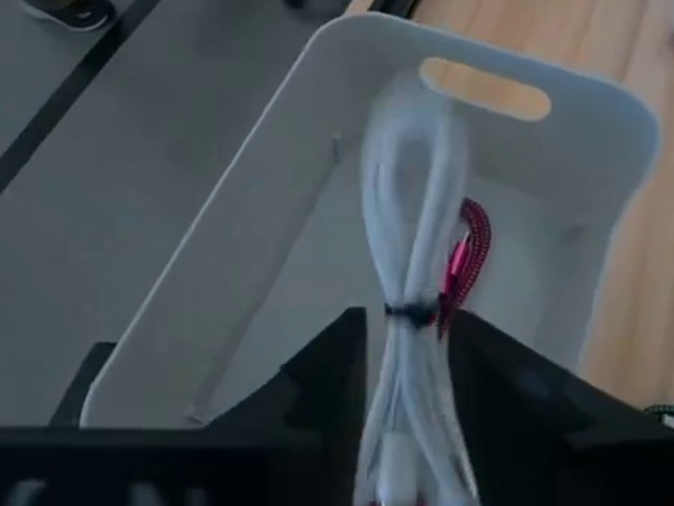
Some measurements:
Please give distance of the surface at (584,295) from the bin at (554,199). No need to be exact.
roughly 7 cm
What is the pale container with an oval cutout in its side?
It is an open plastic storage bin with a handle hole.
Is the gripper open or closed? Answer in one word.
Closed
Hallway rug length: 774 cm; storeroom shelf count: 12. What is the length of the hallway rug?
774 cm
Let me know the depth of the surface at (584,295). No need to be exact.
roughly 19 cm
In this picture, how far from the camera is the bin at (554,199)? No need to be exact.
roughly 25 cm
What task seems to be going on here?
Moving cables into or out of a bin.
